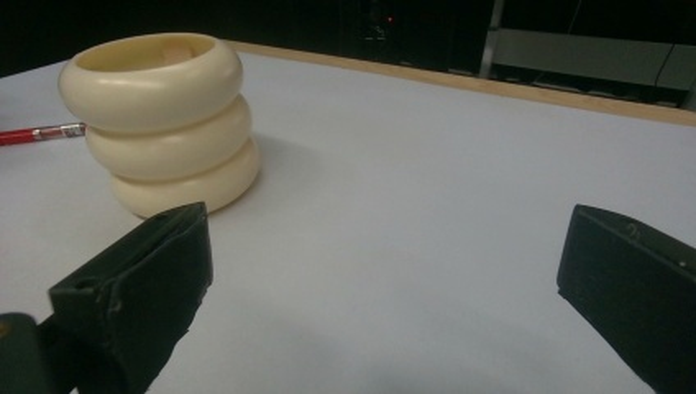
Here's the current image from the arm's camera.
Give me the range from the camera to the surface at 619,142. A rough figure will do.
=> roughly 12 in
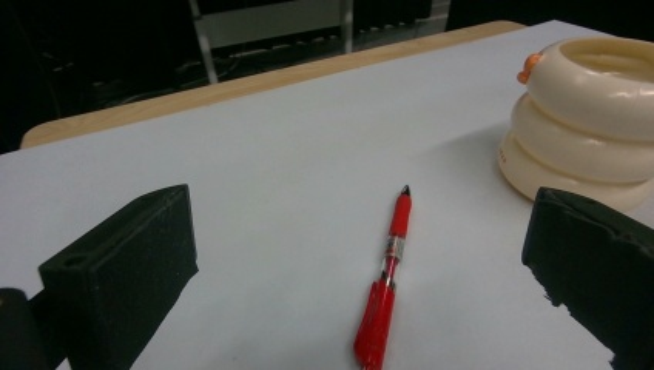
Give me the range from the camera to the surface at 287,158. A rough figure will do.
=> roughly 12 in
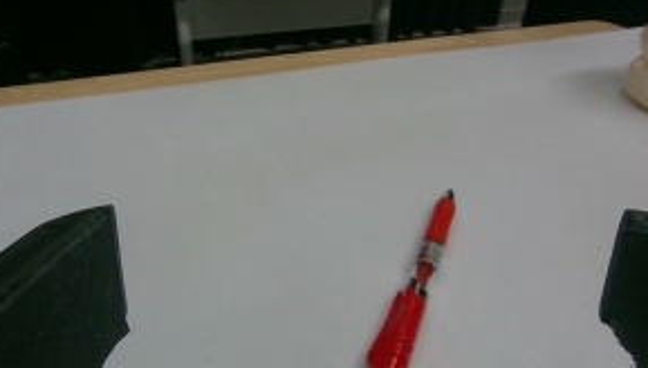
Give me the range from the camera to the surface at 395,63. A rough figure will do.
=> roughly 19 in
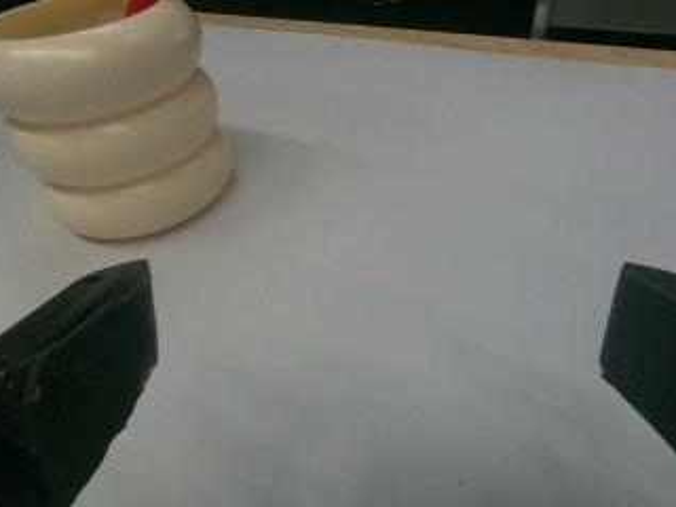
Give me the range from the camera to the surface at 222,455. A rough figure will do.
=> roughly 6 in
